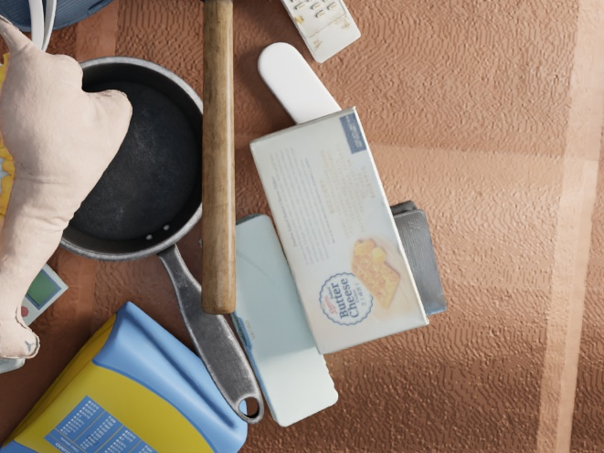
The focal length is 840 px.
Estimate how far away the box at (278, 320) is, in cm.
80.7
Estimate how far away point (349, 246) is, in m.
0.753
